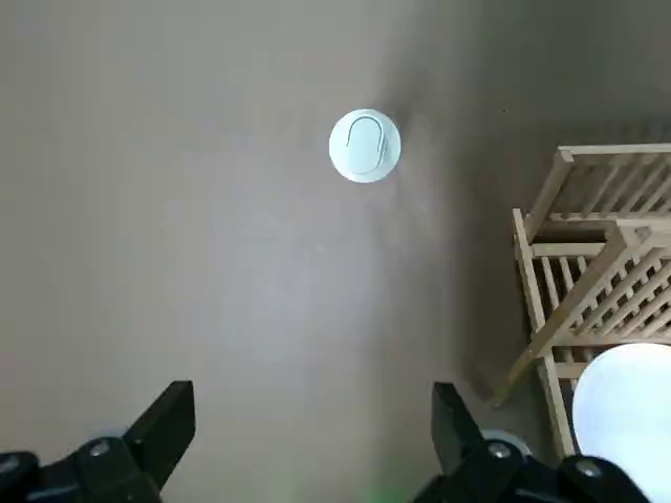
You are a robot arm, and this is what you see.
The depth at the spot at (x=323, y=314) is 0.62 m.
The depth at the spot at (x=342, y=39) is 0.53 m.
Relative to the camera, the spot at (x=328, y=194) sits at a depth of 0.57 m.
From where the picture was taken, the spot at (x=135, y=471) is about 0.09 m away.
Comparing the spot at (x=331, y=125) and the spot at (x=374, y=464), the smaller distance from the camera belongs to the spot at (x=331, y=125).
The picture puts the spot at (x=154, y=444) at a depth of 0.11 m.
